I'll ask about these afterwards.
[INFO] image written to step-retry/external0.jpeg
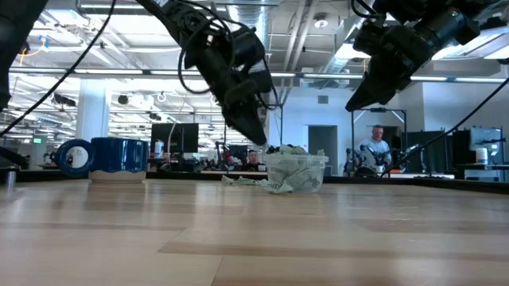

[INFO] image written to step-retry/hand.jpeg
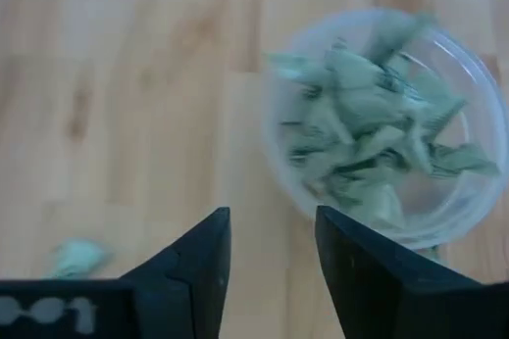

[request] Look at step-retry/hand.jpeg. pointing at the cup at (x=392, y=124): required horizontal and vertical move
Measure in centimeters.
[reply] Move 4.5 cm to the right and 2.9 cm up to align with the cup at (x=392, y=124).
